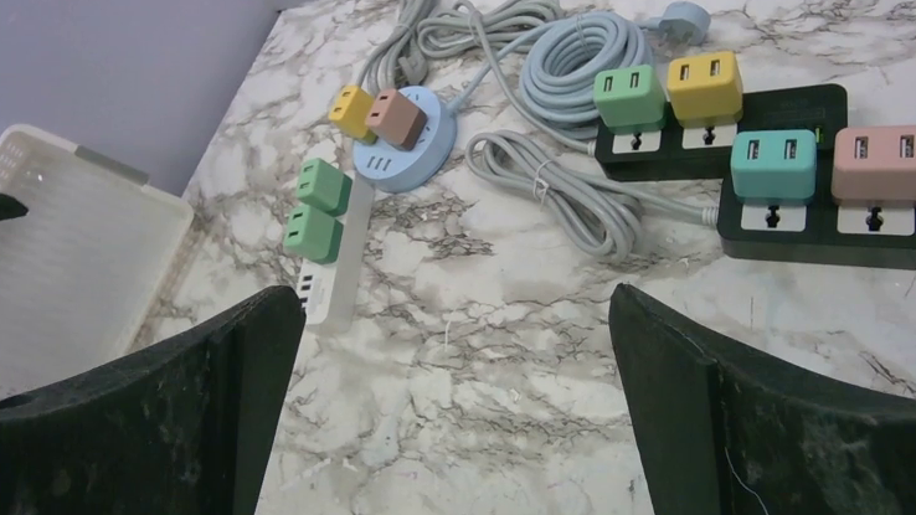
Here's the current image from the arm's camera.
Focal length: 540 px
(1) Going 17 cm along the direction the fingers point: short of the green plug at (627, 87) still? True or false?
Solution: True
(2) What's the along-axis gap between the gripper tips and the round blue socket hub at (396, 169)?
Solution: 29.1 cm
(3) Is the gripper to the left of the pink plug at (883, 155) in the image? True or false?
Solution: True
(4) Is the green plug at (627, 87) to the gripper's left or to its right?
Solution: Right
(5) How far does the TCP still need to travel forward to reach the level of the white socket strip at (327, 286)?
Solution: 19.6 cm
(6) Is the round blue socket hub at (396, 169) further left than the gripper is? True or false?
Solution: True
